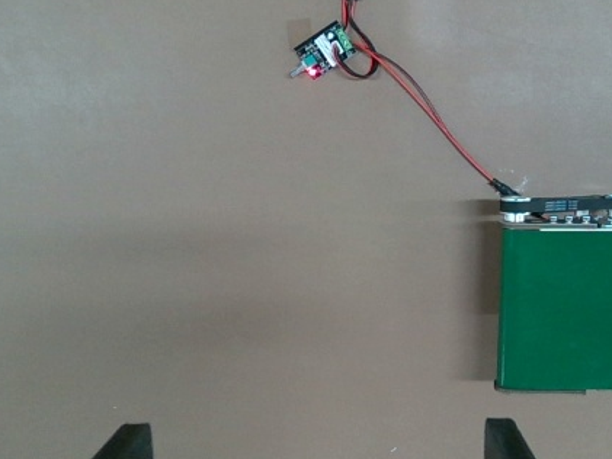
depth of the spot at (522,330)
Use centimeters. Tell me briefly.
49.1 centimetres.

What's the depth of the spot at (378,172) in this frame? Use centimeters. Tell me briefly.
Its depth is about 55.3 centimetres.

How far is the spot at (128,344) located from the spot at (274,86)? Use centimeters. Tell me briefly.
Around 31.2 centimetres.

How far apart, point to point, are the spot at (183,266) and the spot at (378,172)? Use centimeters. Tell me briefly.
approx 22.2 centimetres

